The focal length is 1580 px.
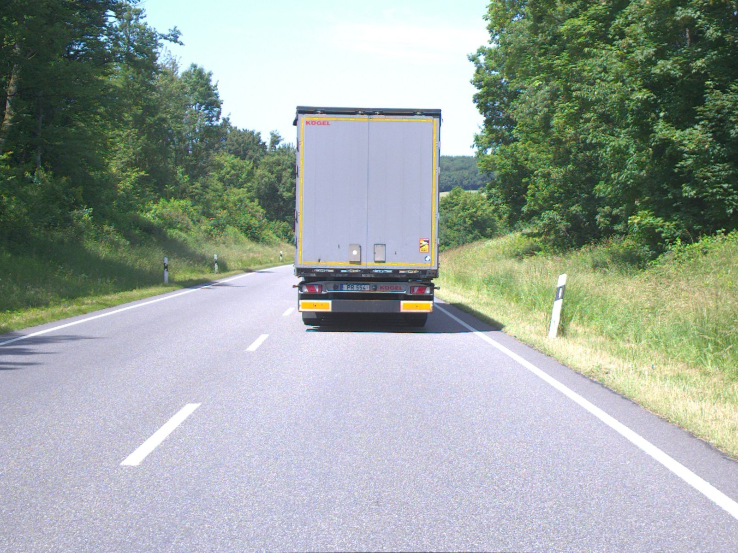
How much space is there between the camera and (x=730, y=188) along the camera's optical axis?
120 feet

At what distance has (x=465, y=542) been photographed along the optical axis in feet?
26.8

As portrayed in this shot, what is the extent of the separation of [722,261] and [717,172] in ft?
11.1

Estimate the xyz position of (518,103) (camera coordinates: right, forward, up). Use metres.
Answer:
(7.29, 77.10, 8.41)

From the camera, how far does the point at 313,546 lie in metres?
8.09

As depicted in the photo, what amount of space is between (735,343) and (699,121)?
22.1m

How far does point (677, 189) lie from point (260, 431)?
2888 centimetres

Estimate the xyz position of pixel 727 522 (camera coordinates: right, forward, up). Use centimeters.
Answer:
(199, 877, -136)

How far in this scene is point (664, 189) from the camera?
132 ft

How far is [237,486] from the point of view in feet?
33.3

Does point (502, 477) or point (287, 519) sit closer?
point (287, 519)

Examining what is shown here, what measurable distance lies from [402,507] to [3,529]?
7.64 feet

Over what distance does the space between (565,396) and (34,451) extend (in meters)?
6.52

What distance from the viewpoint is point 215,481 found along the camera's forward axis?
1035 centimetres

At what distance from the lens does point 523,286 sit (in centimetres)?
4802

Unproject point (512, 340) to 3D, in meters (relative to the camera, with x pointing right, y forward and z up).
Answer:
(2.40, 26.34, -1.07)

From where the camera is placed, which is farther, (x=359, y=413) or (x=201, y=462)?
(x=359, y=413)

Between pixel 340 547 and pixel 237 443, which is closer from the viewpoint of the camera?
pixel 340 547

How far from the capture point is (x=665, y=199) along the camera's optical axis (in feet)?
132

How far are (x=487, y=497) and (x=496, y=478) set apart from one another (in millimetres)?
845

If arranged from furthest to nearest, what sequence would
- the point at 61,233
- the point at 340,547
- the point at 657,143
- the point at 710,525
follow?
the point at 61,233, the point at 657,143, the point at 710,525, the point at 340,547

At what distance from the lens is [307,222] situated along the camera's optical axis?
87.6 feet

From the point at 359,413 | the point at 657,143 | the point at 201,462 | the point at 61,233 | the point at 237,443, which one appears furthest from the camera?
the point at 61,233
